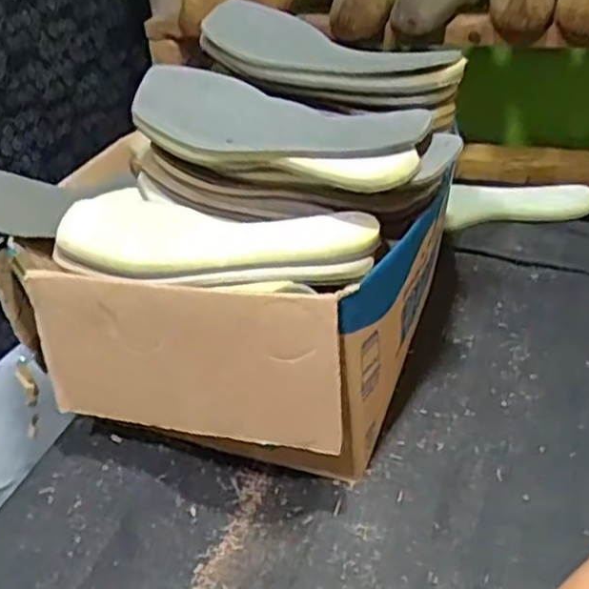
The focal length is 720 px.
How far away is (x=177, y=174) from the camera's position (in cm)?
60.5

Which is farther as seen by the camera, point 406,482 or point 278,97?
point 278,97

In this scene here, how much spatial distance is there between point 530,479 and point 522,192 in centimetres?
38.9

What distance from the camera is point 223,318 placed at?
1.530 ft

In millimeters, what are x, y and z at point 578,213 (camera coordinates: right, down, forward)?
(308, -88, 791)

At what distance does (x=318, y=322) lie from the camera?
43.8 centimetres

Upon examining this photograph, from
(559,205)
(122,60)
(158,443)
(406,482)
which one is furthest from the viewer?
(122,60)

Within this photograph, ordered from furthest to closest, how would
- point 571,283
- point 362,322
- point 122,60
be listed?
point 122,60, point 571,283, point 362,322

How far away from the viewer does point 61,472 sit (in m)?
0.575

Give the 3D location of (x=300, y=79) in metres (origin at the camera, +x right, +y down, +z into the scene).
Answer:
(0.005, -0.173, 0.584)

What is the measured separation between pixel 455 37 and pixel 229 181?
314mm

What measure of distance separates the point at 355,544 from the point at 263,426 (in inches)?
4.16

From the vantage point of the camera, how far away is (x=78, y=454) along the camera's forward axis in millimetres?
588

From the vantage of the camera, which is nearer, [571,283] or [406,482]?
[406,482]

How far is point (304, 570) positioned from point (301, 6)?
0.656 m

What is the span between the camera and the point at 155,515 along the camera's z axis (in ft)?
1.809

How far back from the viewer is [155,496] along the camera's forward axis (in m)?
0.562

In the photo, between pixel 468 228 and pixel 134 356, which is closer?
pixel 134 356

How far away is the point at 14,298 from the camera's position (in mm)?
573

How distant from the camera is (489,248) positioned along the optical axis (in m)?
0.771

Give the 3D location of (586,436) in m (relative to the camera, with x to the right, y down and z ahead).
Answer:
(0.226, 0.110, 0.560)

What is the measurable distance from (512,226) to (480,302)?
14.8 cm

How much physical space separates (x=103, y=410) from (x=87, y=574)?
0.117 m
